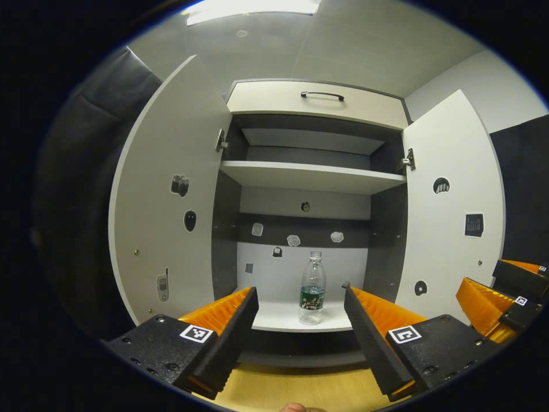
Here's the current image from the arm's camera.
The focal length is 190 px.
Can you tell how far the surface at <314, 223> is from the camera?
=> It's roughly 60 cm from the lens.
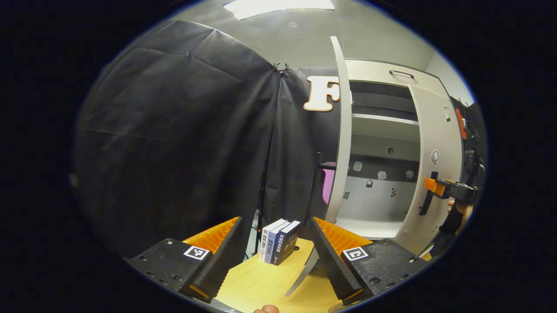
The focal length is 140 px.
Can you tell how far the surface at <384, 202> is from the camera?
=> It's roughly 47 cm from the lens.
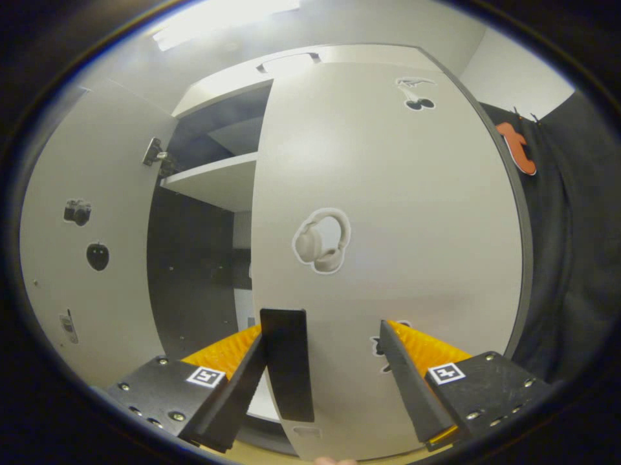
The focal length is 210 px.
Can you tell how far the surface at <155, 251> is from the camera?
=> It's roughly 29 cm from the lens.
